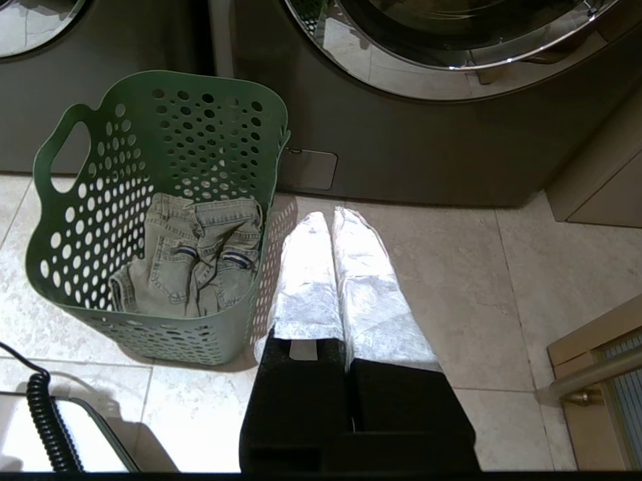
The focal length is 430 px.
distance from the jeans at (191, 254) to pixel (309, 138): 0.294m.
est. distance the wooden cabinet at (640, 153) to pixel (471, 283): 0.357m.
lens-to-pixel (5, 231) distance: 0.806m.
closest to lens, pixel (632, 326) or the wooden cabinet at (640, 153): Pixel (632, 326).
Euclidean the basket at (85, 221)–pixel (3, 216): 0.387m.
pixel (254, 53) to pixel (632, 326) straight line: 0.668m.
